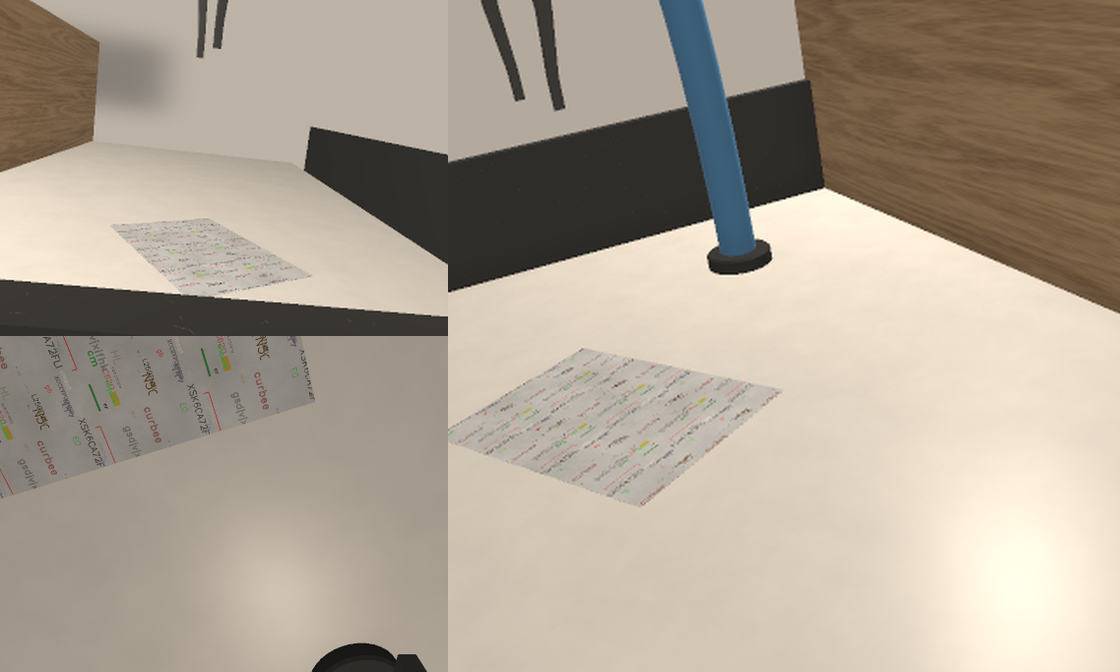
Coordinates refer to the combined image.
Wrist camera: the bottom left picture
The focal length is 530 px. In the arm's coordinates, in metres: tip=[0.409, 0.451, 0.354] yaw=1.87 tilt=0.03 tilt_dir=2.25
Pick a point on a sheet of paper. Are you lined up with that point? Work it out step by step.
Sheet of paper: at (85, 366)
Going straight down, the gripper lands at: (182, 384)
Offset right in the picture ≈ -0.070 m
Offset up in the picture ≈ 0.012 m
Picture right, in the arm's axes = (cos(yaw), sin(yaw)) = (cos(1.87), sin(1.87)) = (-0.295, 0.956)
Picture up, in the arm's axes = (-sin(yaw), cos(yaw)) = (-0.956, -0.295)
Move = offset right × picture right + offset up × picture up = -0.070 × (-0.295, 0.956) + 0.012 × (-0.956, -0.295) = (0.009, -0.070) m
New position = tip + move = (0.409, 0.451) + (0.009, -0.070) = (0.418, 0.381) m
Distance to move = √(0.009² + (-0.070)²) = 0.071 m
Lined up (within 0.02 m)? 0.071 ≥ 0.02, so no
